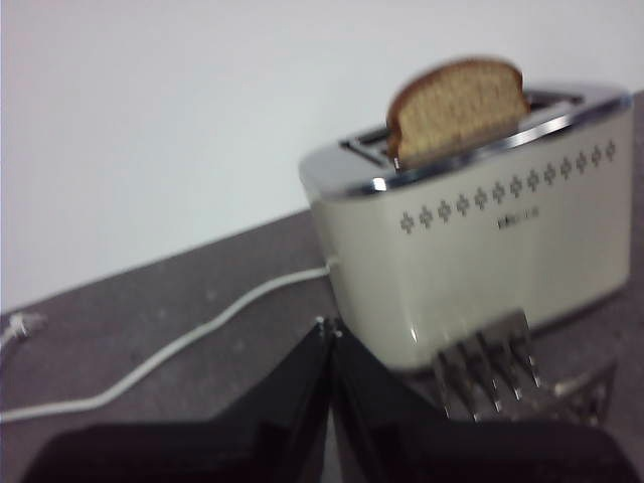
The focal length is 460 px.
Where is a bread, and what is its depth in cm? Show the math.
Position in the image: (466, 100)
Edge pixels: (391, 132), (521, 77)
Size in the image = √((521 − 391)² + (132 − 77)²) = 141 px
Actual size ≈ 9.9 cm
Distance from the camera = focal length × actual size ÷ size in the image = 460 × 9.9 ÷ 141 = 32.3 cm
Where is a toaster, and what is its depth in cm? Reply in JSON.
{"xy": [513, 221], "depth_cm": 32.1}
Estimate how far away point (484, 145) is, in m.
0.301
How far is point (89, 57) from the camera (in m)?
0.634
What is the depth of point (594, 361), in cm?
34.9
